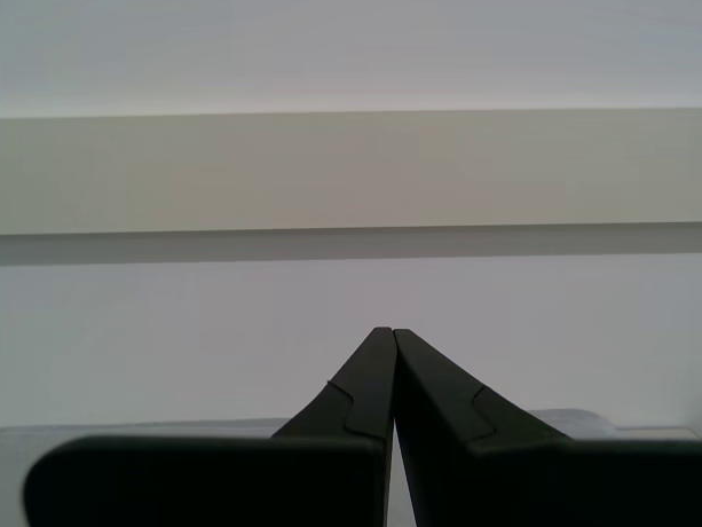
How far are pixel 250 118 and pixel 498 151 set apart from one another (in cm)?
24.3

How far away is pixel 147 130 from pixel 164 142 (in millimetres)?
18

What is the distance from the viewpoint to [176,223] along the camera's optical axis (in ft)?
1.506

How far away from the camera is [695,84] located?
0.447 meters

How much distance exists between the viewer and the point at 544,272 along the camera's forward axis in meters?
0.533

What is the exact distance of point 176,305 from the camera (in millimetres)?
534

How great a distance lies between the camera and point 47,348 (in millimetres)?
550

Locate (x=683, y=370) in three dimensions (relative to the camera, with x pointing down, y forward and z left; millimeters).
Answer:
(144, 588, -446)

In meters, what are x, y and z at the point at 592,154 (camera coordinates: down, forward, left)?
(-0.110, 0.442, -0.243)

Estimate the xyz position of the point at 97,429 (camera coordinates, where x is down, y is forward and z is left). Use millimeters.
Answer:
(222, 592, 340)

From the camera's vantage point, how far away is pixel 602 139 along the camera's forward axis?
1.431 ft

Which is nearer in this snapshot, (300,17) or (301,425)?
(301,425)

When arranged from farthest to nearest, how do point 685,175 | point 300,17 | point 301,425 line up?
point 685,175
point 300,17
point 301,425

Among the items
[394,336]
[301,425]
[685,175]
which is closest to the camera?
[301,425]

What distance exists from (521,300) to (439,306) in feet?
0.337

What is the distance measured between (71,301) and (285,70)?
370 mm

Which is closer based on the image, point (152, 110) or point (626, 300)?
point (152, 110)

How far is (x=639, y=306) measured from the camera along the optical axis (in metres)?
0.553

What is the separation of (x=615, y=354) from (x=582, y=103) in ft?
1.080

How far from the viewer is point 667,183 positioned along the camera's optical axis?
460mm

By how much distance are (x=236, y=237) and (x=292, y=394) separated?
224 mm

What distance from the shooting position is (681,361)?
22.94 inches
